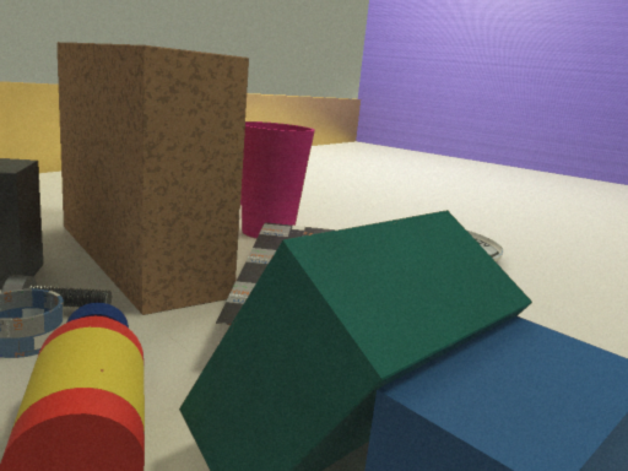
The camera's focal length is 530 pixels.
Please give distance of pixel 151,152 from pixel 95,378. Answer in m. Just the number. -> 0.16
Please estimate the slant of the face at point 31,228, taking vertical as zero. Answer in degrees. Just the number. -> 0
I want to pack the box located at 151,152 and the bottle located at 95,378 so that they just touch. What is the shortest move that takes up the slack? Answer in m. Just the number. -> 0.06
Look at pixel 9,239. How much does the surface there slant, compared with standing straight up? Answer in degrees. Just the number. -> 0
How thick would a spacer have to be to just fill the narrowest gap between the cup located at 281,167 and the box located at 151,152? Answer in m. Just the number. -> 0.07
